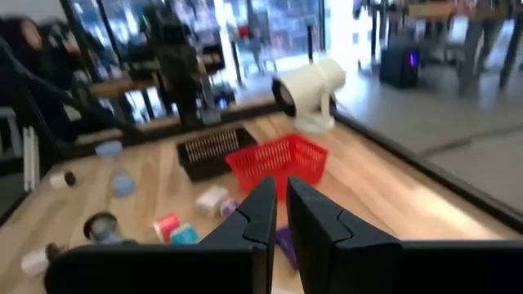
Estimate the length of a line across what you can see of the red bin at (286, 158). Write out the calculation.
Real size: about 15.7 cm
Opposite edges: (238, 182), (326, 155)
Apparent size = sqrt((326 - 238)^2 + (182 - 155)^2) = 92 px
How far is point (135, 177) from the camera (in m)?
0.570
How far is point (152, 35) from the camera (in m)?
0.525
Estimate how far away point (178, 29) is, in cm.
53.7
